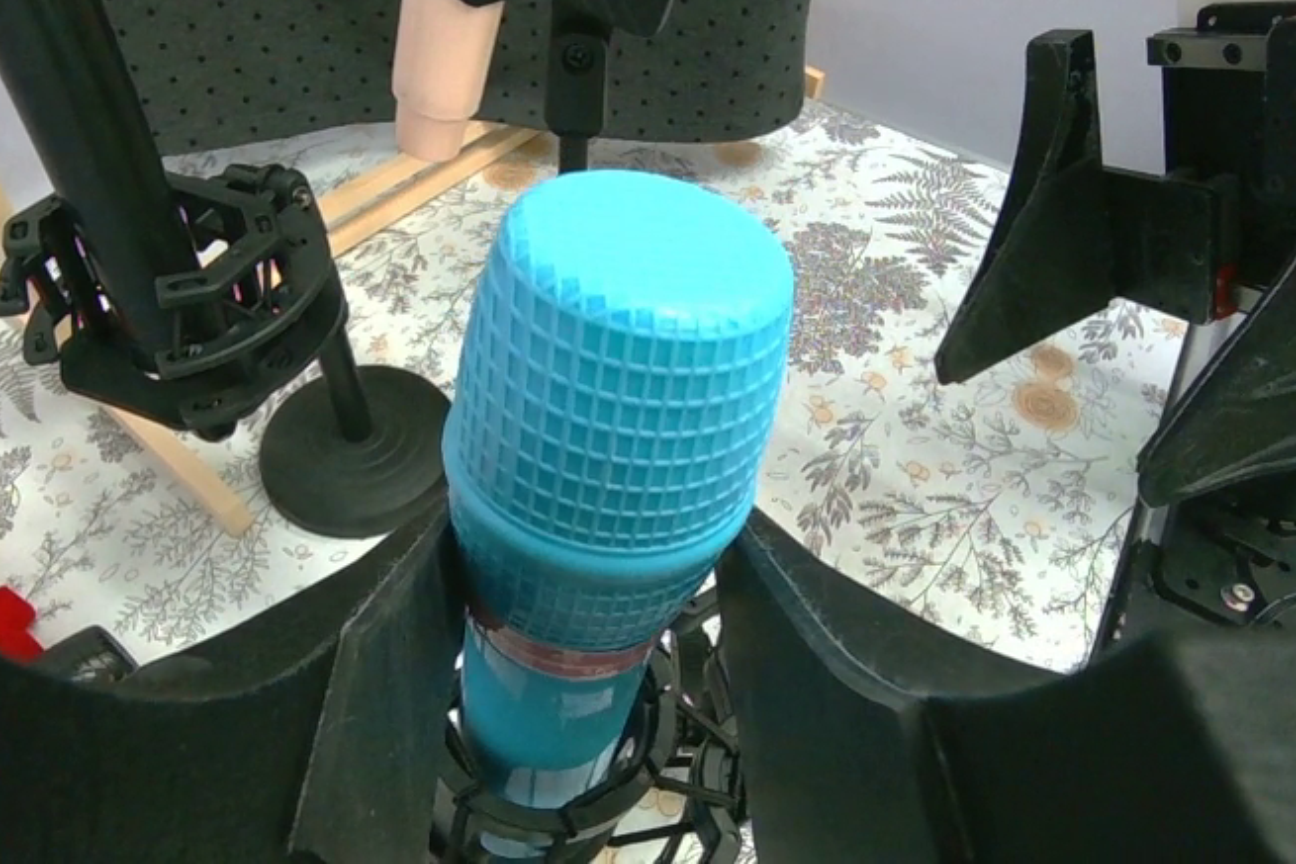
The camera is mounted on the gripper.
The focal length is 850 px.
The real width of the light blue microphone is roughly four centimetres.
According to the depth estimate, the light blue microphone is eight centimetres from the camera.
